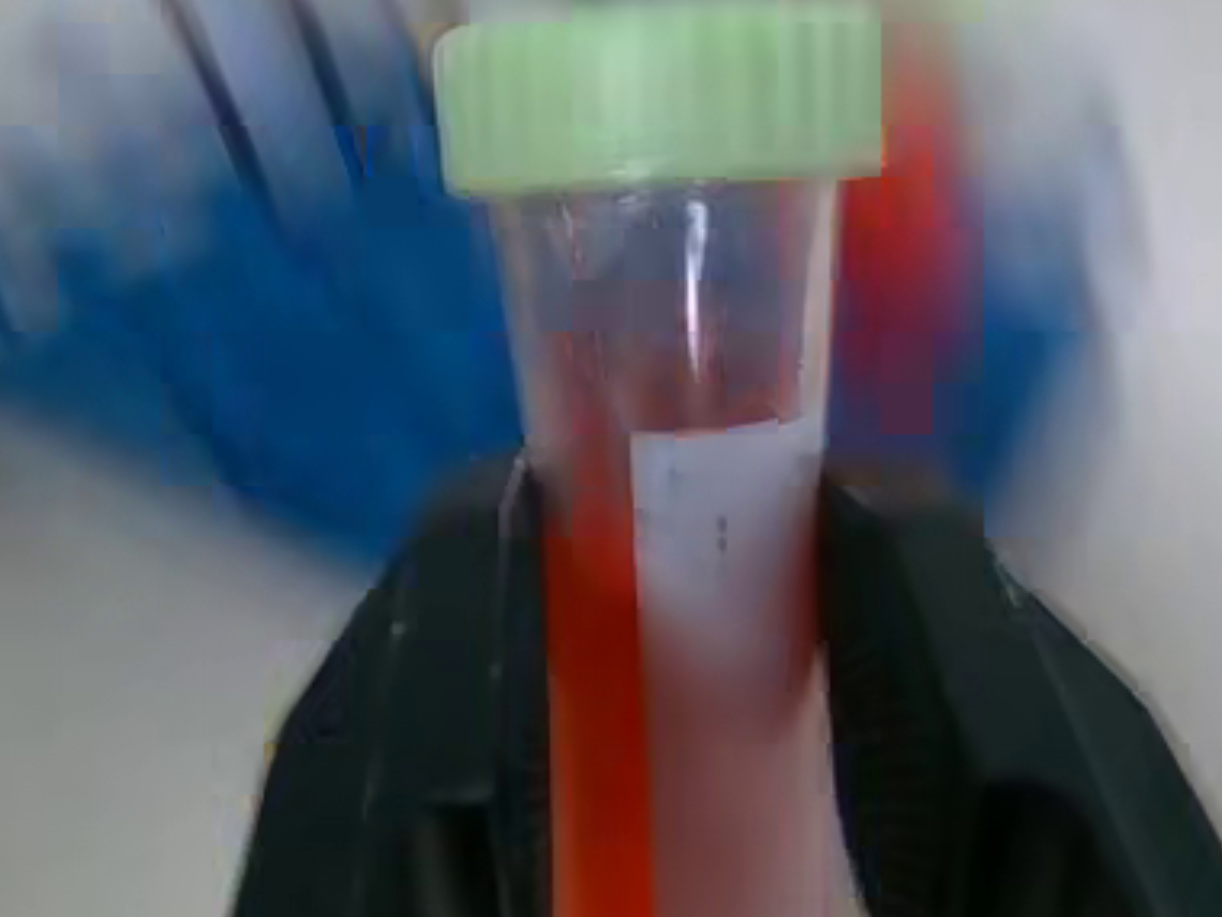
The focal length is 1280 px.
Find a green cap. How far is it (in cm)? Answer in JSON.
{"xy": [612, 91], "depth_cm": 8.2}
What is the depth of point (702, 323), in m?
0.089
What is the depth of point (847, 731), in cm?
9.3
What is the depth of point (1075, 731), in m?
0.068
